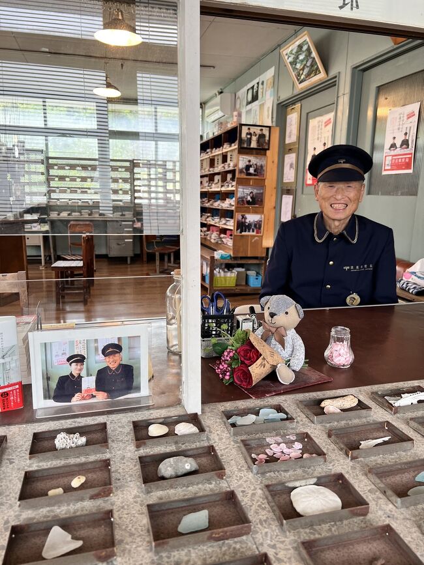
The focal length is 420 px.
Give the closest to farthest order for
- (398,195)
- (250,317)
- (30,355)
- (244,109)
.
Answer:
(30,355) < (250,317) < (398,195) < (244,109)

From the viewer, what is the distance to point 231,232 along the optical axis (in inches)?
229

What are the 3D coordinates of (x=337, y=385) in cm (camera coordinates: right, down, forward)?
(33, 27, 111)

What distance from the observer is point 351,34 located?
13.0 feet

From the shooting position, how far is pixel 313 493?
687 mm

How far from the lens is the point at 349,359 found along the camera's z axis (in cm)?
122

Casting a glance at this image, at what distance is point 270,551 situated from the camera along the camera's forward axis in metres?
0.58

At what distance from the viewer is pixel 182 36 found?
32.4 inches

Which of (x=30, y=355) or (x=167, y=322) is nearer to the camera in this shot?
(x=30, y=355)

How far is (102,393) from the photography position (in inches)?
38.1

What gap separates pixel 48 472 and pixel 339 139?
4.23m

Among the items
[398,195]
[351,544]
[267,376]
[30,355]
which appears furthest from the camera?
[398,195]

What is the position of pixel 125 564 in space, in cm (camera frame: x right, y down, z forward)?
(-11, 38, 56)

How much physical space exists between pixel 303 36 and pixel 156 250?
13.0 ft

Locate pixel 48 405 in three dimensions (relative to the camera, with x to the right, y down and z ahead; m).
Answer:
(-0.37, 0.28, 0.95)

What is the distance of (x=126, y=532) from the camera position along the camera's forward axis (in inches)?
24.2

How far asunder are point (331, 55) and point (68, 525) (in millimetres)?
4792

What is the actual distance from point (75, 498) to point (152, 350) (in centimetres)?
65

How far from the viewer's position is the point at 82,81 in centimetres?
86

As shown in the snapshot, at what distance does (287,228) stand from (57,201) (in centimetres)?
145

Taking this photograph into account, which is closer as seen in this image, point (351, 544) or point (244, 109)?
point (351, 544)

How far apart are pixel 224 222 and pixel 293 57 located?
7.30 ft
